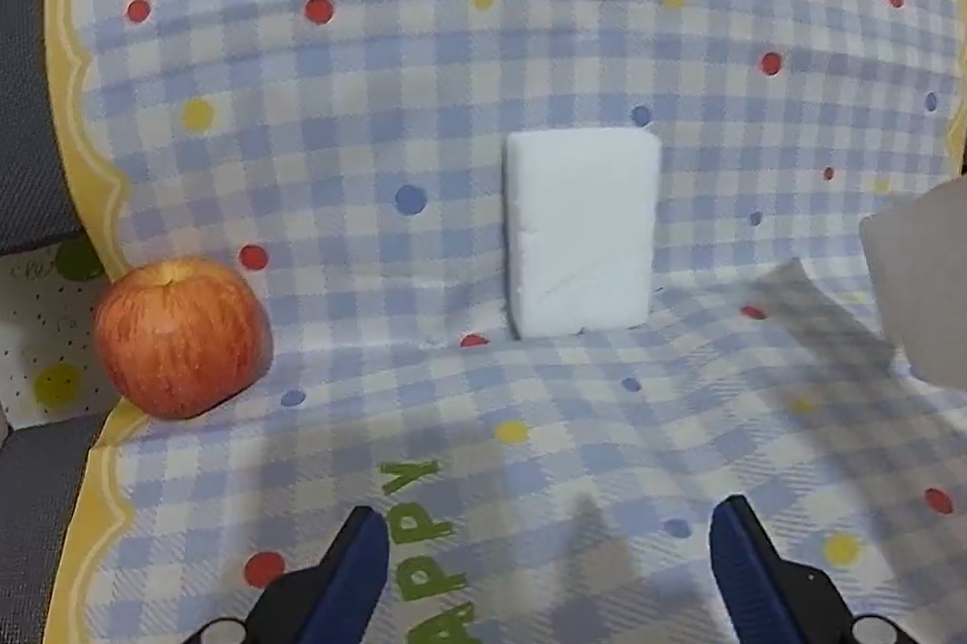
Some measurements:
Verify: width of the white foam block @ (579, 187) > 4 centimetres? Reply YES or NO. YES
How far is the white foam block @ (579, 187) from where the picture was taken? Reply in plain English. Roughly 26.9 centimetres.
